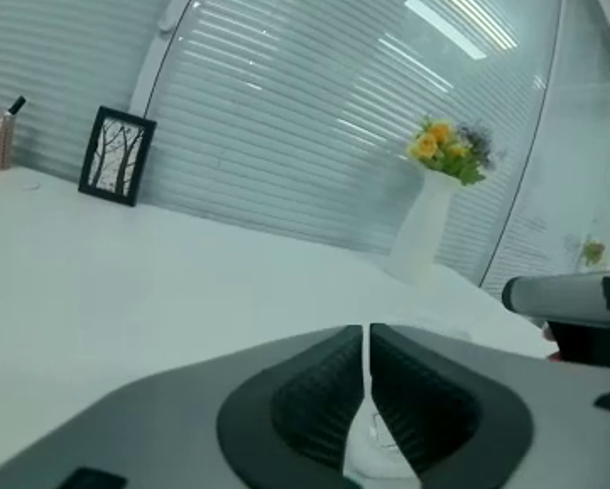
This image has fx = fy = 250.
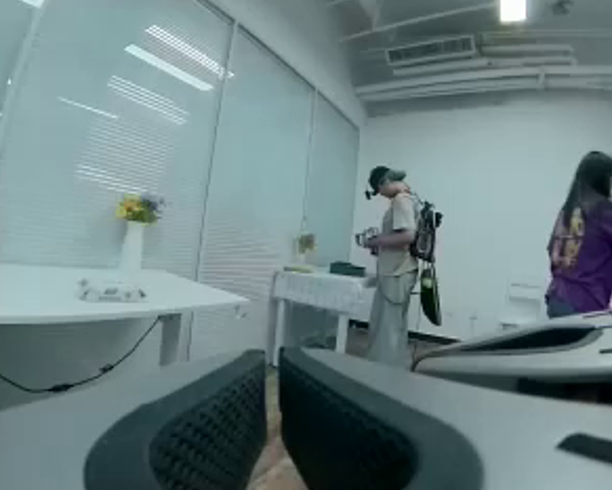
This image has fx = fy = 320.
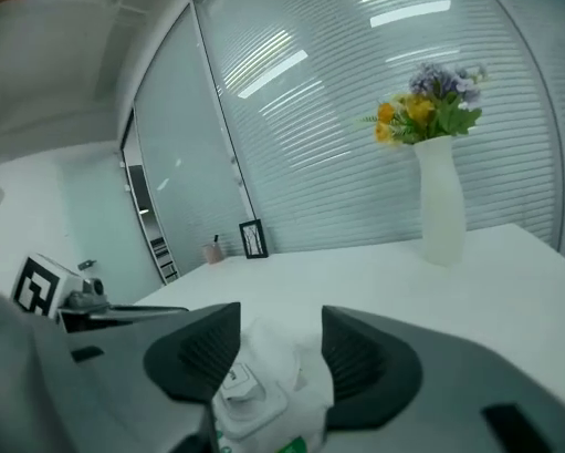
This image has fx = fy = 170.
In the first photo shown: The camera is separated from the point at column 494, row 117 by 57.4 cm.
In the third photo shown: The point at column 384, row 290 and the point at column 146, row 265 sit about 251.3 cm from each other.
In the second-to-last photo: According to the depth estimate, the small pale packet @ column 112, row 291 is 82.4 cm from the camera.
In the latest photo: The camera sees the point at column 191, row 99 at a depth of 67.0 cm.
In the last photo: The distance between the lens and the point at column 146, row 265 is 179.5 cm.
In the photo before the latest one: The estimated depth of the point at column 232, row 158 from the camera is 192.2 cm.
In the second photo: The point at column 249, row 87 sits 196.9 cm from the camera.
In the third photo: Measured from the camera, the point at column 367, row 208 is 45.8 cm away.
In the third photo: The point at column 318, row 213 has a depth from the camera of 54.5 cm.
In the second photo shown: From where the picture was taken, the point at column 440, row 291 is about 342.5 cm away.
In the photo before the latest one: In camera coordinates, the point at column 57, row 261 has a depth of 110.0 cm.
